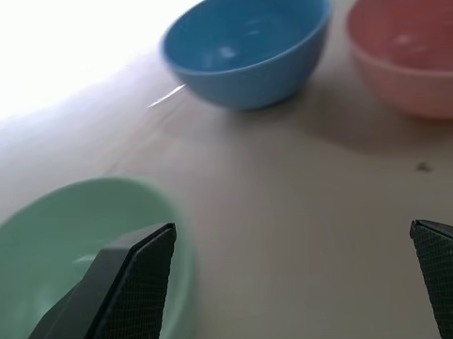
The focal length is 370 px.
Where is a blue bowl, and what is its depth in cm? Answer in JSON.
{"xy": [246, 47], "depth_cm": 31.9}
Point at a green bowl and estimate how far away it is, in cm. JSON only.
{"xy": [25, 286], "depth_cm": 20.6}
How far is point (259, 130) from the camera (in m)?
0.27
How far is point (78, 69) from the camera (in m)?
0.42
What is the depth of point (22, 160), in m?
0.34
